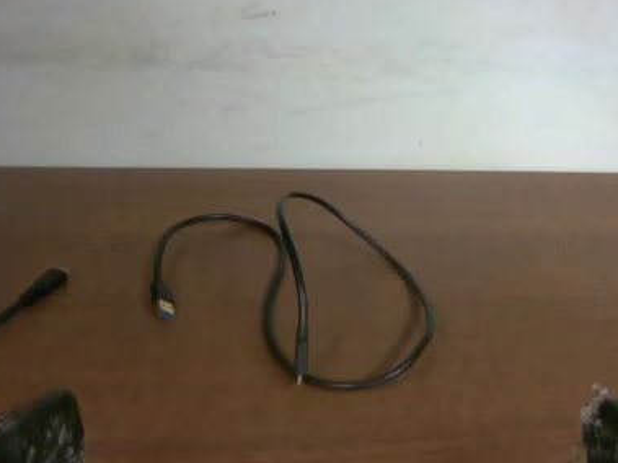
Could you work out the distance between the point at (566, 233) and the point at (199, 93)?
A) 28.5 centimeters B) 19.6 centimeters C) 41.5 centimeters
C

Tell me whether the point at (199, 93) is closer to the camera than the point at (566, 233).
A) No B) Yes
A

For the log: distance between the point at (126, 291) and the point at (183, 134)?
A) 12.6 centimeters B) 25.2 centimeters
B

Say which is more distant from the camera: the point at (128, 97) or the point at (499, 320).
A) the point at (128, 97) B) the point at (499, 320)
A

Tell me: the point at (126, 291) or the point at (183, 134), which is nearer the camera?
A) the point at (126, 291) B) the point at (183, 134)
A

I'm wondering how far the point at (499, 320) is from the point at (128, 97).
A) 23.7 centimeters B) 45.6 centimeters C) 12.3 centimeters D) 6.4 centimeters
B

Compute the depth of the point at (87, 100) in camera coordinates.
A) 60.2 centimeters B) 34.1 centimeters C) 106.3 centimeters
A

